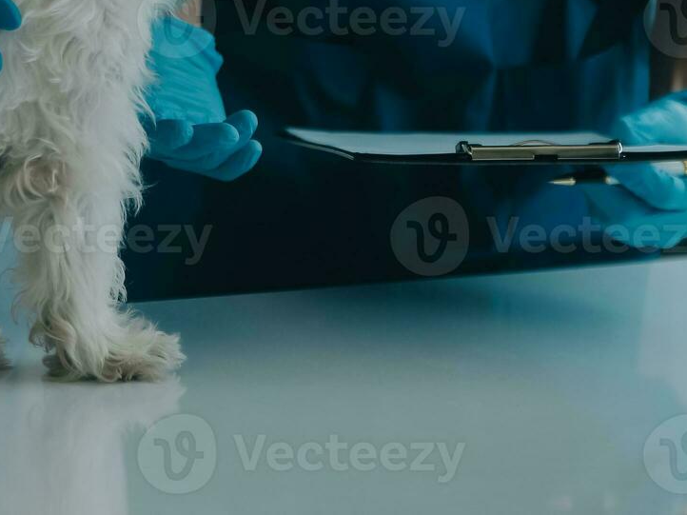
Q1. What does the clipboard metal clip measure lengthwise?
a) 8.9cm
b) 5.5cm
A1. a

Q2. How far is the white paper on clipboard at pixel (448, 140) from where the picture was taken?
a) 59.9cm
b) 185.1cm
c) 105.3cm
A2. c

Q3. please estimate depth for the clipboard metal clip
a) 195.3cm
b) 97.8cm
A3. b

